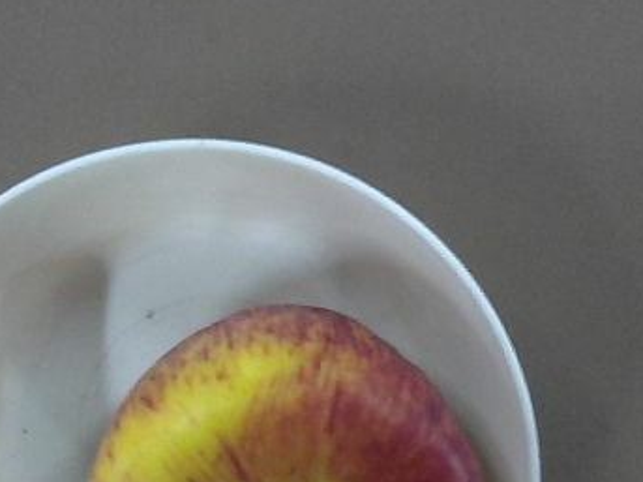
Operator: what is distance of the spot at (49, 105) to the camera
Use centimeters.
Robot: 20
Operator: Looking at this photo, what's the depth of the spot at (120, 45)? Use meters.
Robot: 0.20
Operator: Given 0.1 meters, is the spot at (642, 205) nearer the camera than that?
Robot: No.
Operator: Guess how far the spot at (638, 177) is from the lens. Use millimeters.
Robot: 200
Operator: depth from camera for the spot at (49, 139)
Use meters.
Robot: 0.20
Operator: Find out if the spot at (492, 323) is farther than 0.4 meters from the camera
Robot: No.
